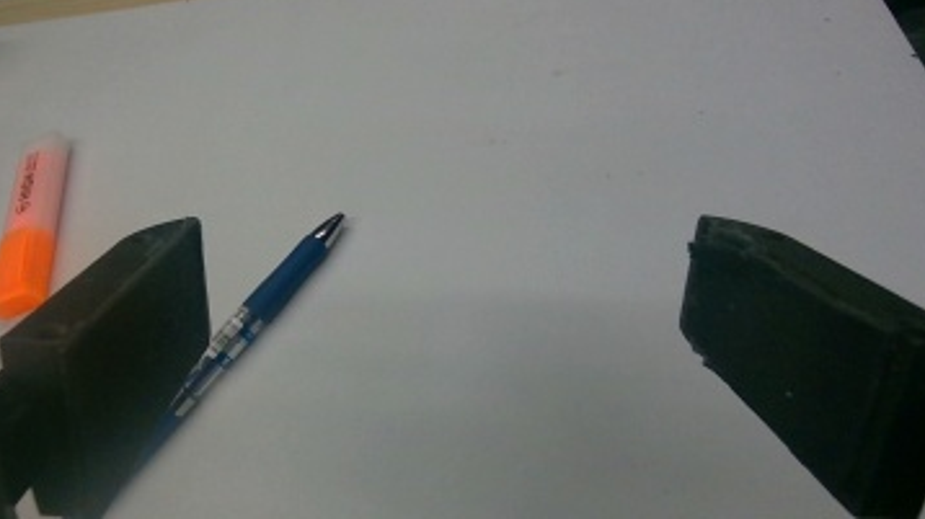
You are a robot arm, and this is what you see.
Which way, leftward or rightward in the camera's view, must the orange highlighter at pixel (21, 267) be slid to knock into the pen at pixel (280, 285)? -> rightward
If x increases rightward in the image, is the image x of the orange highlighter at pixel (21, 267) minus the image x of the pen at pixel (280, 285) positive or negative? -> negative
